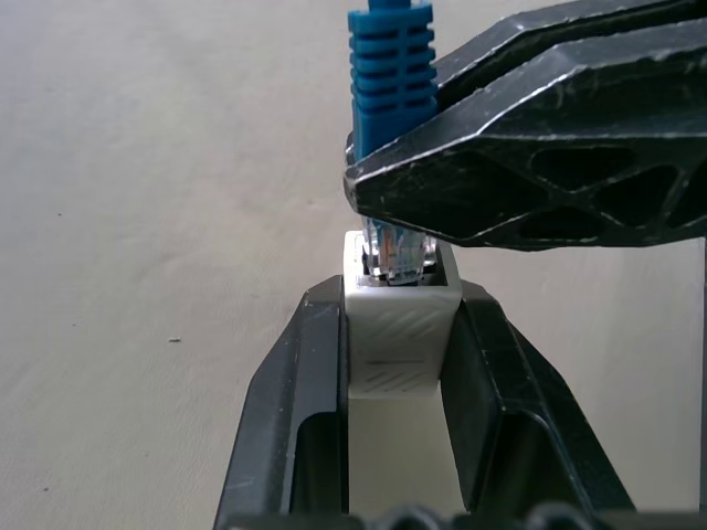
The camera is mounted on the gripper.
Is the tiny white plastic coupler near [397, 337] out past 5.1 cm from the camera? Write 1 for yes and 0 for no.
1
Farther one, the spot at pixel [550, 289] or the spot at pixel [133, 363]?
the spot at pixel [550, 289]
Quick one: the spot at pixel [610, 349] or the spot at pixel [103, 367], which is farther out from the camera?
the spot at pixel [610, 349]
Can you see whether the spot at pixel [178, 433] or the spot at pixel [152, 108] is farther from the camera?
the spot at pixel [152, 108]
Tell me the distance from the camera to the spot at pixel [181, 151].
approx. 11.8 cm
